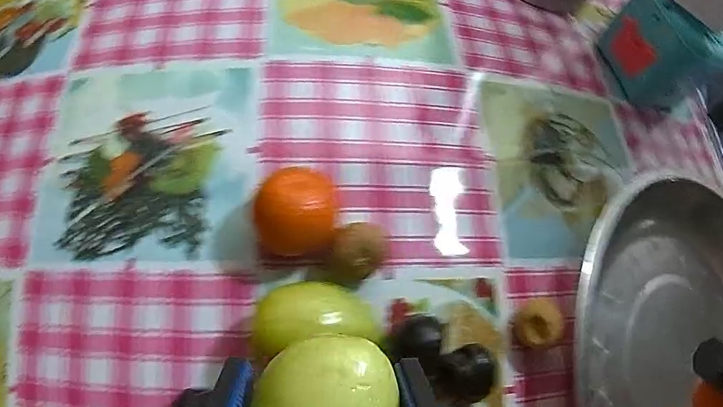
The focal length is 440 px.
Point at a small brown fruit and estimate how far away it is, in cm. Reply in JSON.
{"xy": [538, 324], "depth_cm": 18.5}
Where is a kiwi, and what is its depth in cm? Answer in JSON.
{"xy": [358, 248], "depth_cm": 18.4}
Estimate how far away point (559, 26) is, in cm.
27.6
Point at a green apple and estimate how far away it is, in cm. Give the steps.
Position in the image: (309, 318)
Edges: (250, 329), (370, 306)
Span in pixels = √((370 − 250)² + (329 − 306)²) = 122 px
Real span ≈ 4.8 cm
Distance = focal length × real span / span in pixels = 440 × 4.8 / 122 = 17.3 cm
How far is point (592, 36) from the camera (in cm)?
27.9
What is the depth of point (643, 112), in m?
0.259
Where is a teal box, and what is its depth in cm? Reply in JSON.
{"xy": [660, 49], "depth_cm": 20.9}
